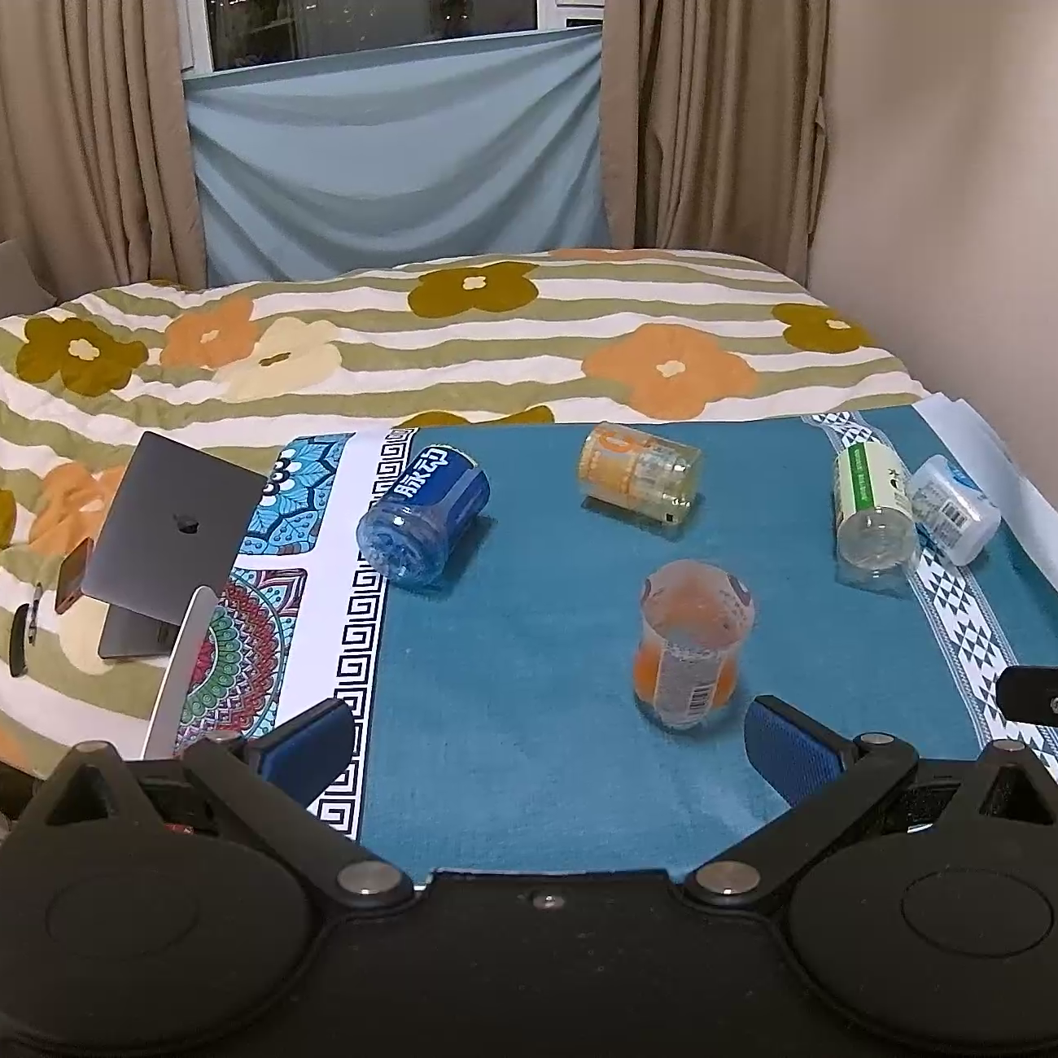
How far is the white cup at (955, 508) from where the picture was taken? Answer in a sentence.
The estimated depth of the white cup at (955, 508) from the camera is 38.9 centimeters.
How wide is the blue cup at (426, 513), so I know how far to open the claw? Answer in a sentence.
The estimated width of the blue cup at (426, 513) is 5.7 centimeters.
Which is the closer of the two, the flowered bedspread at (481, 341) or the green-labelled cup at (872, 504)? Answer in a sentence.
In the depth comparison of the flowered bedspread and the green-labelled cup at (872, 504), the closer one is the green-labelled cup.
Estimate the distance between the camera and the teal cloth. Answer in a sentence.
The teal cloth sits 39.4 centimeters from the camera.
How long is the blue cup at (426, 513) in actual size? Answer in a sentence.
At full length, the blue cup at (426, 513) measures close to 10.0 centimeters.
which is nearer, the orange-labelled cup at (690, 644) or the grey laptop
Answer in a sentence.
For the orange-labelled cup at (690, 644) versus the grey laptop, closer to the camera is the orange-labelled cup.
